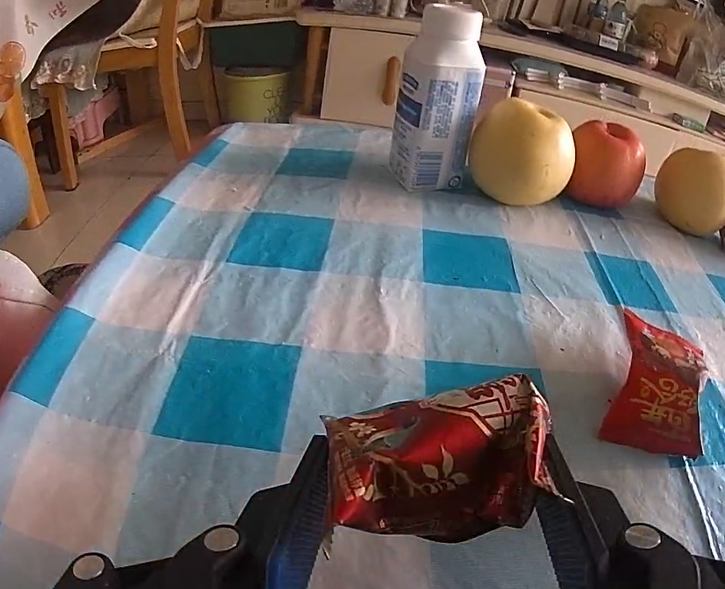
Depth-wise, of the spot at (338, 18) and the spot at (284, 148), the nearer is the spot at (284, 148).
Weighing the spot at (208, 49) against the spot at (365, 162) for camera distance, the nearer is the spot at (365, 162).
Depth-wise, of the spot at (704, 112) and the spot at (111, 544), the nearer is the spot at (111, 544).
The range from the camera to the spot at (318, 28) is 47.4 inches.
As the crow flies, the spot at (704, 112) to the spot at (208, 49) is 64.2 inches.
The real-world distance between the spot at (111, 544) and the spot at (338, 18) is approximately 52.2 inches.
